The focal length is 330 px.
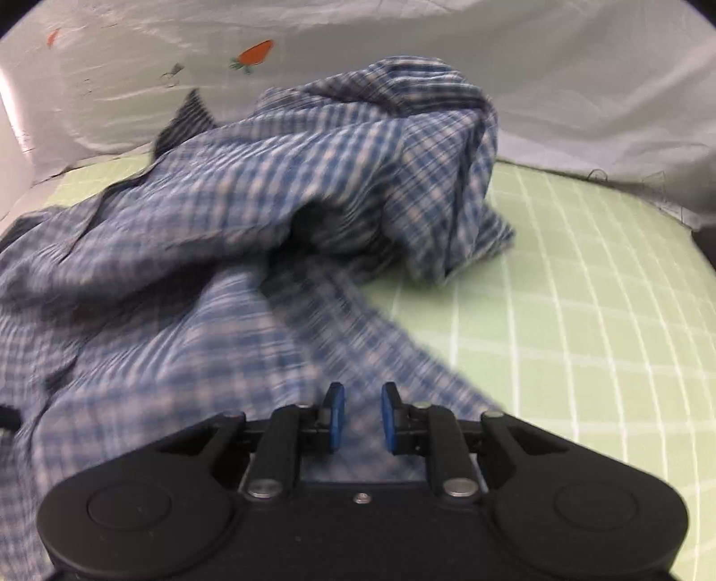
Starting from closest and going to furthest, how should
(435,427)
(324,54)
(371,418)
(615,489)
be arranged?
(615,489) → (435,427) → (371,418) → (324,54)

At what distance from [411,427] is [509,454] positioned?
0.118ft

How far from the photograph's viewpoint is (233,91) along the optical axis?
0.330m

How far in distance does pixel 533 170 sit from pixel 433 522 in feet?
1.310

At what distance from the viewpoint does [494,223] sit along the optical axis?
0.230 metres

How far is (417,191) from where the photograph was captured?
0.183 meters

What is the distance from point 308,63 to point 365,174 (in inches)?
10.36

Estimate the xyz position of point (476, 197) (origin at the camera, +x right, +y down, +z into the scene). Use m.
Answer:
(0.069, -0.072, 0.194)

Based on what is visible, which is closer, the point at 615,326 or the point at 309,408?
the point at 309,408

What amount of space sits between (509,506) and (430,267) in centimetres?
16.9

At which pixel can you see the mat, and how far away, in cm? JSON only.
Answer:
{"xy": [582, 313], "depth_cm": 20.7}

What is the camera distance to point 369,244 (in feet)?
0.695

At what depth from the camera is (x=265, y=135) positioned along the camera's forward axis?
0.217 metres

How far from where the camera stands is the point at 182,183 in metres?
0.158

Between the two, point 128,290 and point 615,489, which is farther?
point 128,290

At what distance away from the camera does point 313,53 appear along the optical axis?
29.2cm

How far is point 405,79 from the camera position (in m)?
0.204

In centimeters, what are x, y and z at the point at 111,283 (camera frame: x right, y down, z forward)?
(-15.3, -1.7, 15.8)
